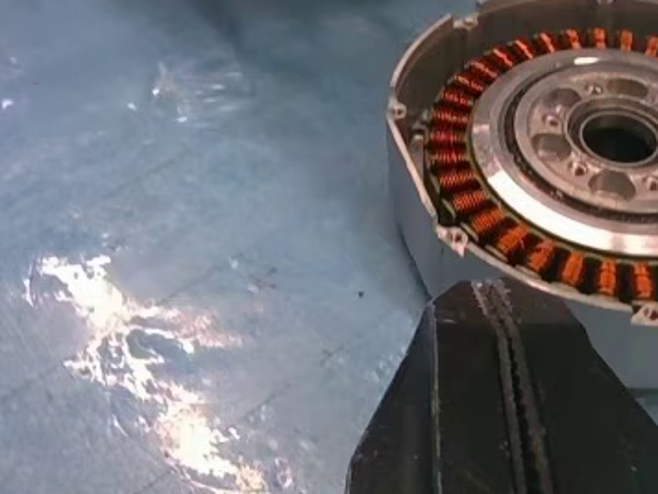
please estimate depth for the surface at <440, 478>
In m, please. 0.063
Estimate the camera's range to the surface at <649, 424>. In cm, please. 7.0
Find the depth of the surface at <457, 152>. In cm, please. 14.9
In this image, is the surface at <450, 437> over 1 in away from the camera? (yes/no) Yes
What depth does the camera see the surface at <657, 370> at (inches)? 4.9
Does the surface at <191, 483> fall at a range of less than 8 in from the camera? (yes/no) Yes
